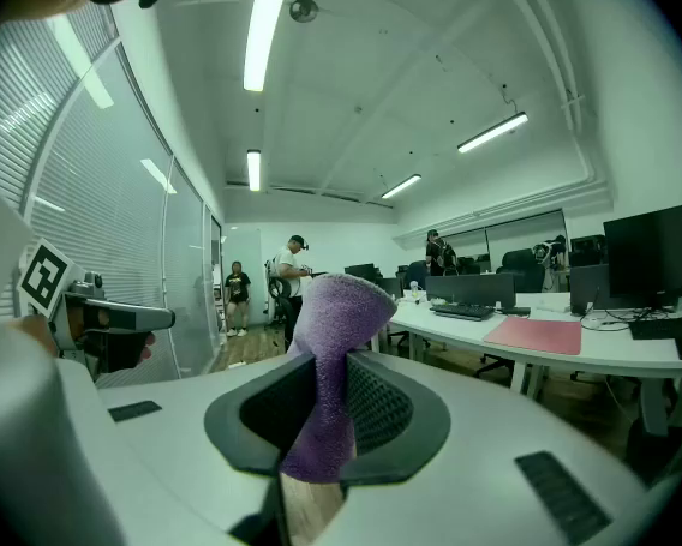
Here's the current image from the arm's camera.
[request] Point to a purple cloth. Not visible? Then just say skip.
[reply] column 333, row 341
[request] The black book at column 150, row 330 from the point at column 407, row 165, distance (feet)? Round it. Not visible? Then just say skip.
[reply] skip
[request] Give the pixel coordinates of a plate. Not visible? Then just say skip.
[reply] skip
